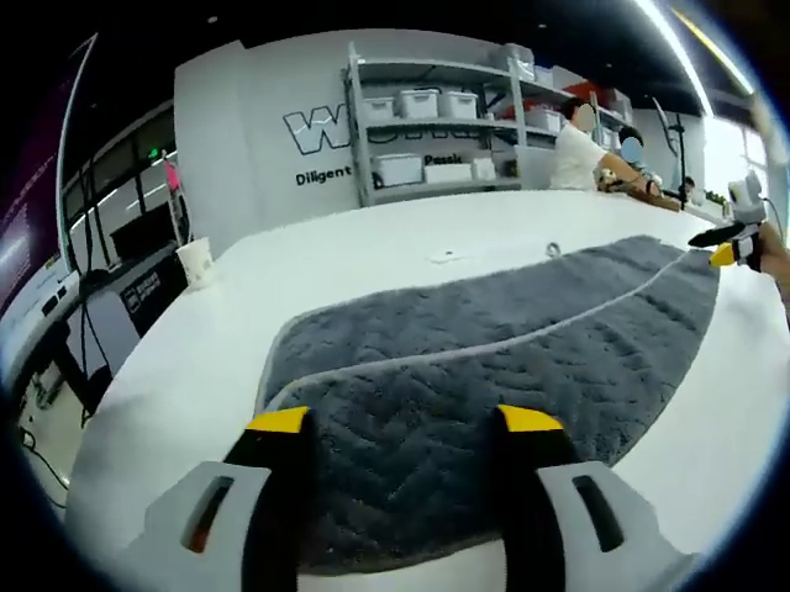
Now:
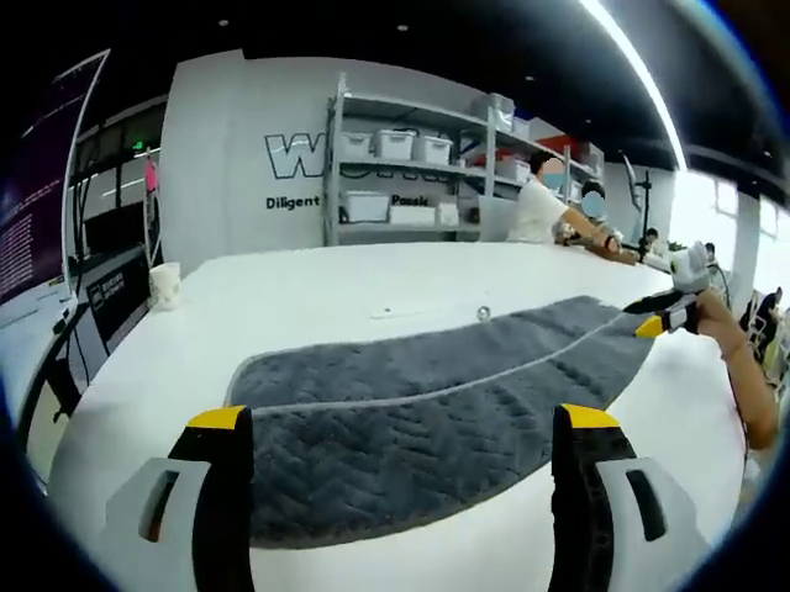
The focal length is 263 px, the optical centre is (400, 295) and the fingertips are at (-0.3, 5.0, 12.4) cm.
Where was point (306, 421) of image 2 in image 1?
[374, 386]
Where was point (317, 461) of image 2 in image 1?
[398, 443]
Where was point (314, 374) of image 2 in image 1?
[377, 326]
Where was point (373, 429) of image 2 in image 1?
[468, 387]
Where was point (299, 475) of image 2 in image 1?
[372, 466]
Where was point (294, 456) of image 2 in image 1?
[363, 439]
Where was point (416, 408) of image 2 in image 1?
[514, 355]
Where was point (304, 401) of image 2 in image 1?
[368, 360]
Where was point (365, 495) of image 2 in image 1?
[472, 483]
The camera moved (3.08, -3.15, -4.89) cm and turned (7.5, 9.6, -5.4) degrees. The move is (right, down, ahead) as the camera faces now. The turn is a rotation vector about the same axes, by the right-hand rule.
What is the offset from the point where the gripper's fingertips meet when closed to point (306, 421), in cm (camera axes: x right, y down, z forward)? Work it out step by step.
In image 1: (374, 386)
Lens distortion: too large to triangulate
Estimated depth ≈ 18.8 cm
Right of the camera ≈ -7.7 cm
Down from the camera ≈ 10.3 cm
From the fingertips = (right, down, depth) − fingertips = (-7.7, 10.3, 18.8) − (-0.3, 5.0, 12.4) = (-7.4, 5.3, 6.4) cm
Between the fingers? no
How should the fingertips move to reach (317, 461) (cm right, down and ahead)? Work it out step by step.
In image 1: (398, 443)
Lens distortion: too large to triangulate
Estimated depth ≈ 14.9 cm
Right of the camera ≈ -5.7 cm
Down from the camera ≈ 11.5 cm
From the fingertips = (right, down, depth) − fingertips = (-5.7, 11.5, 14.9) − (-0.3, 5.0, 12.4) = (-5.4, 6.5, 2.5) cm
Between the fingers? no
